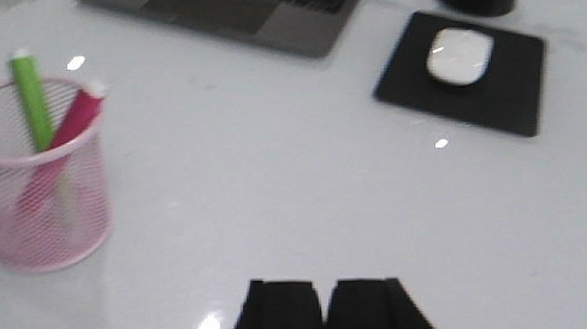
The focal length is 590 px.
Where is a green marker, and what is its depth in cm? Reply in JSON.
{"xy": [23, 64], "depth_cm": 38.2}
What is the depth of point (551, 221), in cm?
48.2
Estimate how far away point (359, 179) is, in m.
0.499
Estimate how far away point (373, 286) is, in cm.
11.4
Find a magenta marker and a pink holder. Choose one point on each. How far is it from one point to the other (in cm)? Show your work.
Magenta marker: pixel (84, 107), depth ≈ 36.3 cm
Pink holder: pixel (42, 202), depth ≈ 36.6 cm
Offset across the image ≈ 6.4 cm
Depth offset = 36.6 − 36.3 = 0.3 cm
Distance = √(offset across the image² + depth offset²) = √(6.4² + 0.3²) = 6.4 cm
